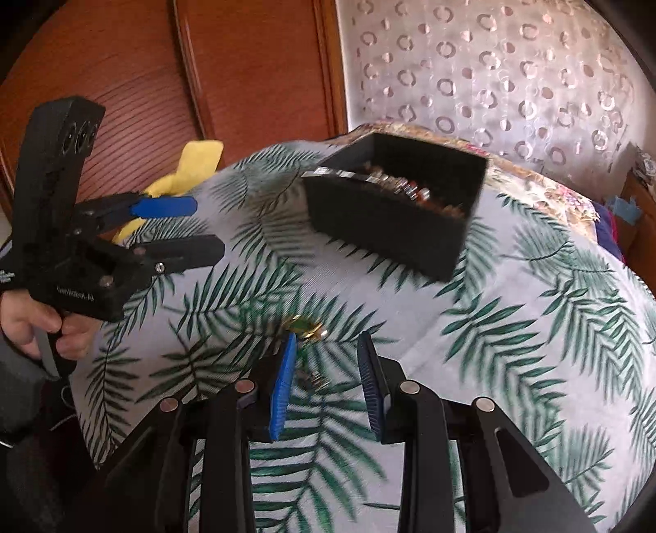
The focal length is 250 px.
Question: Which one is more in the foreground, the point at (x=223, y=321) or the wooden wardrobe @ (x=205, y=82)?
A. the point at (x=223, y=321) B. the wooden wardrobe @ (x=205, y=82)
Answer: A. the point at (x=223, y=321)

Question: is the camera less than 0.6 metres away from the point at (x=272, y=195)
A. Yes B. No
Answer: A. Yes

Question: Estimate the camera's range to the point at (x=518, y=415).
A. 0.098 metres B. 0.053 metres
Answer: A. 0.098 metres

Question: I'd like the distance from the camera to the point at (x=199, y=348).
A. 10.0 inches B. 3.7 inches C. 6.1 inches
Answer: C. 6.1 inches

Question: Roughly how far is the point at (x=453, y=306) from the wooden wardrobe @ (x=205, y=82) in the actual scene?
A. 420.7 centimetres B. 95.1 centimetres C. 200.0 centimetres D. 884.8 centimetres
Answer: B. 95.1 centimetres

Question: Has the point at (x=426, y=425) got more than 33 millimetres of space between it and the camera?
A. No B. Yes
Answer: B. Yes

